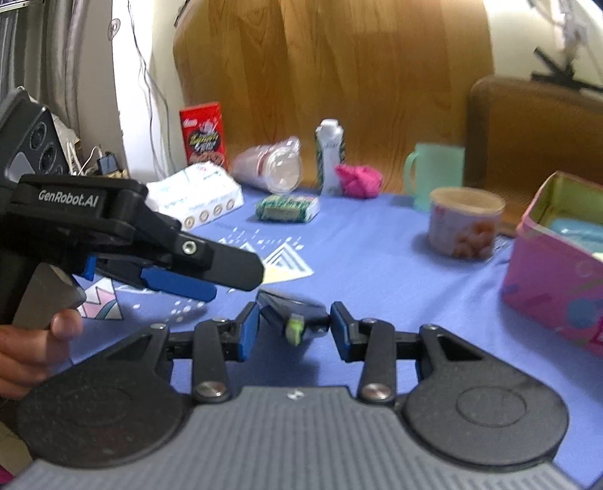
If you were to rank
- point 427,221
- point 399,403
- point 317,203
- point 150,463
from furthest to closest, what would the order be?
point 317,203
point 427,221
point 399,403
point 150,463

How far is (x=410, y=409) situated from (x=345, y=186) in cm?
44.4

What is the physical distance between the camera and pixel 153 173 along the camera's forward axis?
824mm

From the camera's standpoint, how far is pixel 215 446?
0.04 meters

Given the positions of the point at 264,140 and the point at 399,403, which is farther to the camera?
the point at 264,140

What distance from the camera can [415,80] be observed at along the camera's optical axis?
0.42m

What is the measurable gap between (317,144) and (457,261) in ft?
1.05

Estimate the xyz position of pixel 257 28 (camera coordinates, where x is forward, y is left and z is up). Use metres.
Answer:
(0.508, 0.082, 0.491)

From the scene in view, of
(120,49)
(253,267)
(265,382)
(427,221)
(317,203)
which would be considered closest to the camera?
(253,267)

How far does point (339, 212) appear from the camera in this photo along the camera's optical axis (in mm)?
399

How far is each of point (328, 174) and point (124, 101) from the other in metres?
0.68

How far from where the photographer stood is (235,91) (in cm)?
61.5

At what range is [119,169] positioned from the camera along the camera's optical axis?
0.76 meters

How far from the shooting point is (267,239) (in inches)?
13.28

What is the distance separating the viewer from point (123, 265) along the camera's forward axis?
17.8 cm

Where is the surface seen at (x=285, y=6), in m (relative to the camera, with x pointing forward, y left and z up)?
(0.453, 0.015, 0.511)

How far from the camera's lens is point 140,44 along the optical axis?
63.8cm

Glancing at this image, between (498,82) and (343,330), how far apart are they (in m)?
0.51

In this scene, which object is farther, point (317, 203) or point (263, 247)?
point (317, 203)

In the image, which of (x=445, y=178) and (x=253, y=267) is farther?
(x=445, y=178)

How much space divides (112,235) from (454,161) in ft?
1.37

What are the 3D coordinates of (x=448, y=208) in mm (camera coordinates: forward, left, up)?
(243, -152, 32)
